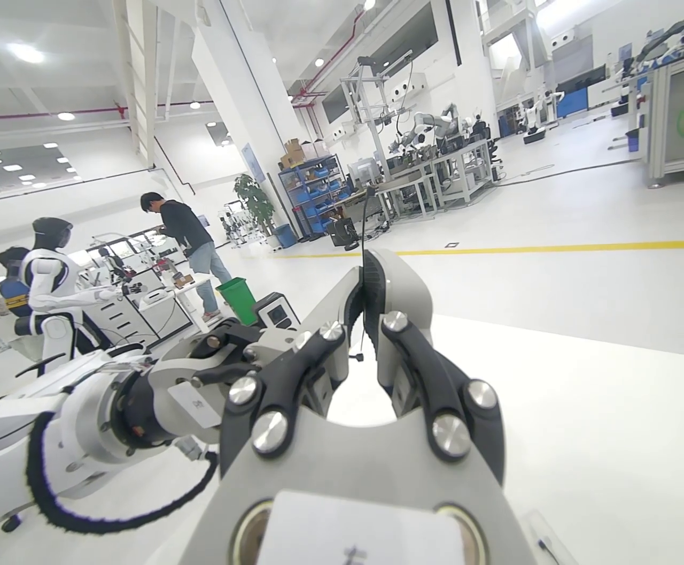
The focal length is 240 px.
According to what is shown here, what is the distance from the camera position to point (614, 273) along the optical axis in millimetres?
1382

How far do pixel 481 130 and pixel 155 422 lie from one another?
5.090 metres

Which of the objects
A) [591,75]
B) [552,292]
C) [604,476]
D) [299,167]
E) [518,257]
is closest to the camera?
[604,476]

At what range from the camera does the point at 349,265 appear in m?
3.076

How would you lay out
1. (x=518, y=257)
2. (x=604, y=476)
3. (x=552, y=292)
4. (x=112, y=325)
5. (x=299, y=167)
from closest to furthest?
(x=604, y=476), (x=552, y=292), (x=518, y=257), (x=112, y=325), (x=299, y=167)

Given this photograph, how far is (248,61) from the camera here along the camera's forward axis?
3736 mm

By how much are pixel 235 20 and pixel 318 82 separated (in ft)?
8.917

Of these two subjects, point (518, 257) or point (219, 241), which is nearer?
point (518, 257)

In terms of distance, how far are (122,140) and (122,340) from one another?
5.237 metres

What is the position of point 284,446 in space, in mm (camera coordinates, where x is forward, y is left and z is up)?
(55, 18, -42)

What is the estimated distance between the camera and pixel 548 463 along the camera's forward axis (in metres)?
0.246

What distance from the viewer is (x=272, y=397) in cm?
6.5

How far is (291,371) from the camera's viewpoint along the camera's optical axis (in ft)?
0.238

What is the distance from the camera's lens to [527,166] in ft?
13.885

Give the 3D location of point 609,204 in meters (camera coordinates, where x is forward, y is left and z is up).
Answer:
(2.105, -2.180, 0.530)

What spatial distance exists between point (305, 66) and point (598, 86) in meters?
6.206

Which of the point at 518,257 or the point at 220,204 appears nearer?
the point at 518,257

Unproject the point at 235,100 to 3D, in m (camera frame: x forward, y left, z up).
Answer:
(3.669, 1.951, 2.515)

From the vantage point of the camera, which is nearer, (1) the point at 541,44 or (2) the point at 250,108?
(2) the point at 250,108

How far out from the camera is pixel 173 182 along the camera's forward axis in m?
5.665

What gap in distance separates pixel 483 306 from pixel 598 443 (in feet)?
4.605

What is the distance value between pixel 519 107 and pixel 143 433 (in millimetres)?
7500

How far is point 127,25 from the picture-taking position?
350.6 cm
